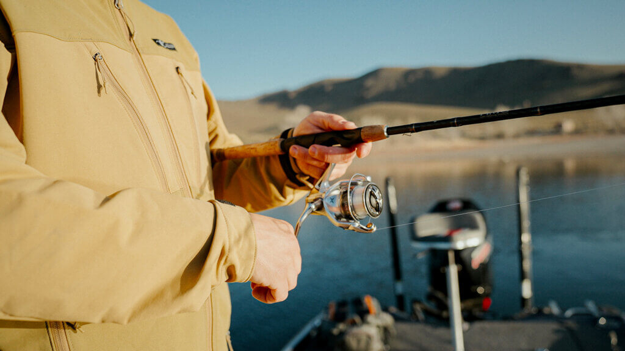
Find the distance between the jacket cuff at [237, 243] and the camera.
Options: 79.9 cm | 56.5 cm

56.5 cm

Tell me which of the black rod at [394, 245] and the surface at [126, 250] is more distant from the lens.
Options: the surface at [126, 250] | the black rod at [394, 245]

the black rod at [394, 245]

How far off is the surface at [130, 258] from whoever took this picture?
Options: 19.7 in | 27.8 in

19.7 in

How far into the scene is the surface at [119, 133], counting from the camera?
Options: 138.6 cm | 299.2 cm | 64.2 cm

64.2 cm

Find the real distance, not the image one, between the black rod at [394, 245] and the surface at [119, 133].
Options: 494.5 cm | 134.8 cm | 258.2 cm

258.2 cm

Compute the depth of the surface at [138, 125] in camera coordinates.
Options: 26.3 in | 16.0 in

26.3 in

